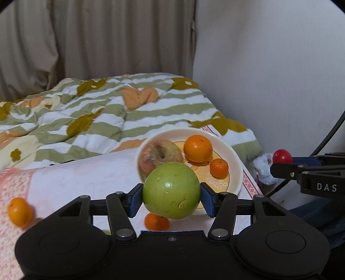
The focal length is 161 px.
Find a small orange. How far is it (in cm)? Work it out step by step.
Position in the image: (219, 169)
Opposite edges: (219, 158), (219, 179)
Apparent size = 179 - 158 = 21 px
Actual size ≈ 4.0 cm
Depth = focal length × actual size / apparent size = 161 × 4.0 / 21 = 30.7 cm
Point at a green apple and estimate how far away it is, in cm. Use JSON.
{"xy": [171, 190], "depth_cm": 12.1}
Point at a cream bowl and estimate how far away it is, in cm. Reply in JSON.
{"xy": [236, 170], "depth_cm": 29.2}
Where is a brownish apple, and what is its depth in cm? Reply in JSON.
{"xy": [159, 154], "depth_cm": 25.4}
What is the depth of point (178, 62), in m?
1.288
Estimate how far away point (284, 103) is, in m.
0.563
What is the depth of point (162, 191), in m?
0.122
